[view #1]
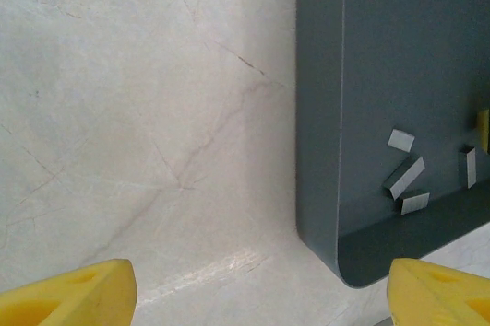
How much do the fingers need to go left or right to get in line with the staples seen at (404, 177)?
10.2 cm to the right
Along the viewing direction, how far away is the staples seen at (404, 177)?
25.3 cm
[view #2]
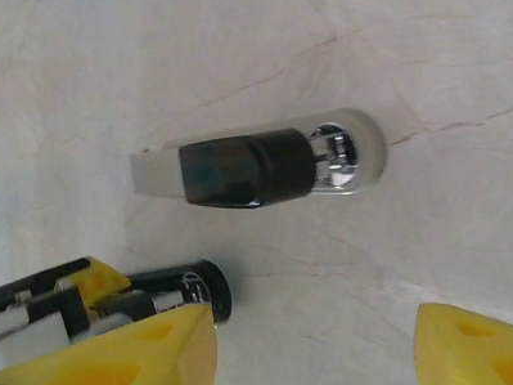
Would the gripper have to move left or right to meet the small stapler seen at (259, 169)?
left
